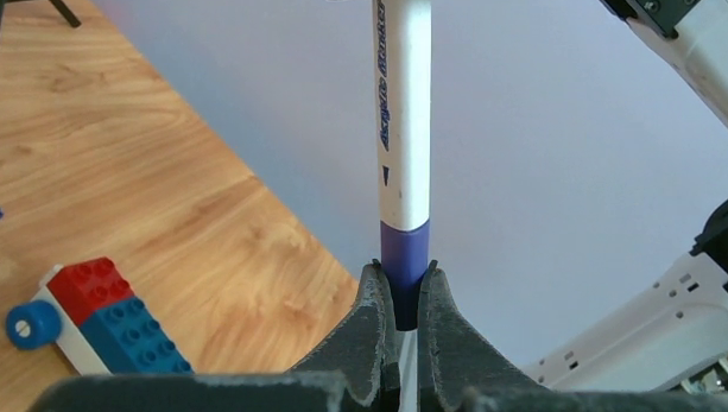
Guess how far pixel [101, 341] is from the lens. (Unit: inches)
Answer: 12.2 inches
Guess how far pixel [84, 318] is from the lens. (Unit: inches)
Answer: 12.2 inches
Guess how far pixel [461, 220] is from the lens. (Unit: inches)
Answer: 27.3 inches
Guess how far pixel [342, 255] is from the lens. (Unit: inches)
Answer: 29.0 inches
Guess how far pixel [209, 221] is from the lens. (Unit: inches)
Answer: 21.0 inches
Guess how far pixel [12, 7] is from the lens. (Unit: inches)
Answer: 20.5 inches
